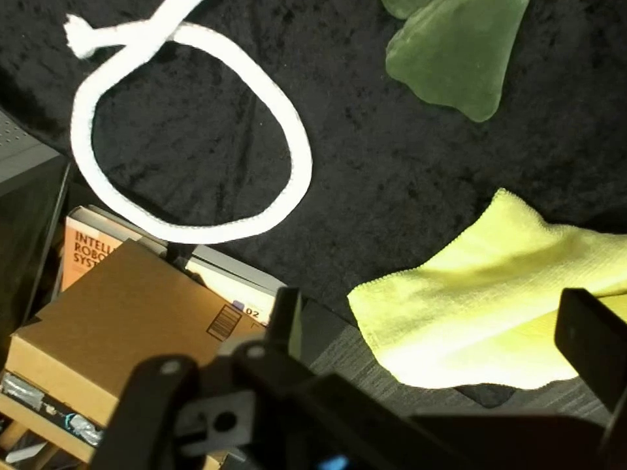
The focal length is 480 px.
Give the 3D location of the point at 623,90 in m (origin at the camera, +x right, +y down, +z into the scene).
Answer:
(0.170, -0.080, 0.255)

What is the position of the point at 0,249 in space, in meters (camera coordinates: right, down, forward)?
(-0.831, 0.038, 1.327)

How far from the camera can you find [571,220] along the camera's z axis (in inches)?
11.68

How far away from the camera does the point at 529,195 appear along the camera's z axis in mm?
297

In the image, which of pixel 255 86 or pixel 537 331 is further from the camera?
pixel 255 86

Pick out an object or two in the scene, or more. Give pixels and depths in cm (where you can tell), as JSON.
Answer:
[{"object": "crumpled yellow cloth", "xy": [476, 293], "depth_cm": 27.8}, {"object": "cardboard box", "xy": [136, 307], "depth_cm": 78.9}, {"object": "looped white rope", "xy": [298, 150]}]

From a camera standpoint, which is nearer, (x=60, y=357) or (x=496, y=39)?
(x=496, y=39)

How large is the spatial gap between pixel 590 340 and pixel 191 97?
0.288m

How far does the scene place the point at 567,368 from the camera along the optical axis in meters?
0.293

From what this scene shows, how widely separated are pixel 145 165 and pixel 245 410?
0.983ft

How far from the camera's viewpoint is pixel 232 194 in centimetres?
36.1

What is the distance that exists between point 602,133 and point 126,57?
0.295 meters

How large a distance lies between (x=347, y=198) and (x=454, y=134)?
0.085 m

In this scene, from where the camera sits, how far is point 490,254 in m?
0.308

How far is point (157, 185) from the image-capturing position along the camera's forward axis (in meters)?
0.381

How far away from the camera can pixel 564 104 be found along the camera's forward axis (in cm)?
26.7

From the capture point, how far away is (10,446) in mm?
1039

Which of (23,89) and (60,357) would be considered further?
(60,357)
